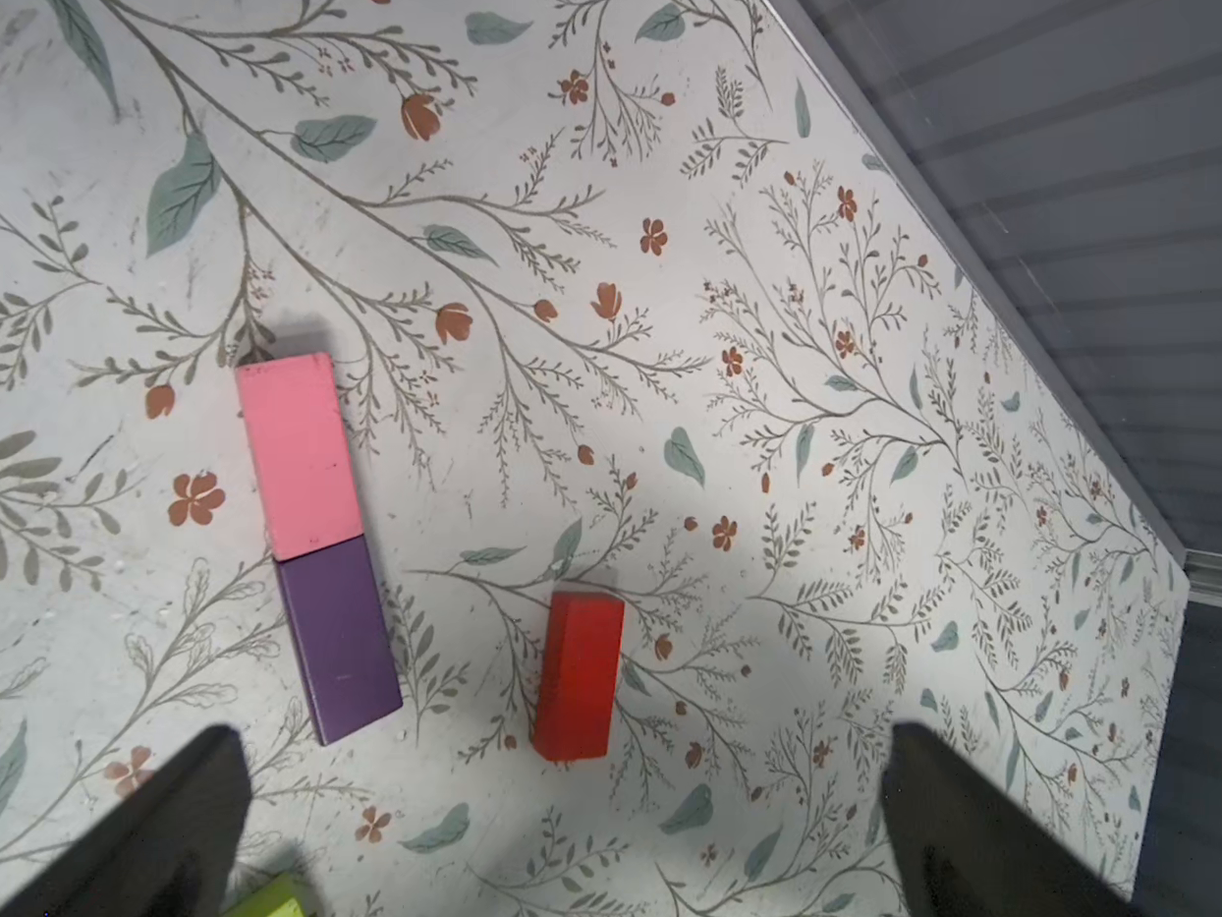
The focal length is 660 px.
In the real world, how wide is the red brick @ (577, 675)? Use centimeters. Somewhere near 3.3 centimeters.
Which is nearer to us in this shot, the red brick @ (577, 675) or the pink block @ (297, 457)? The pink block is in front.
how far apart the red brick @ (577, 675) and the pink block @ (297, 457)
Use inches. roughly 5.5 inches
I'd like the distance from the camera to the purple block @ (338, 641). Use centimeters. Estimated at 21.9 centimeters.
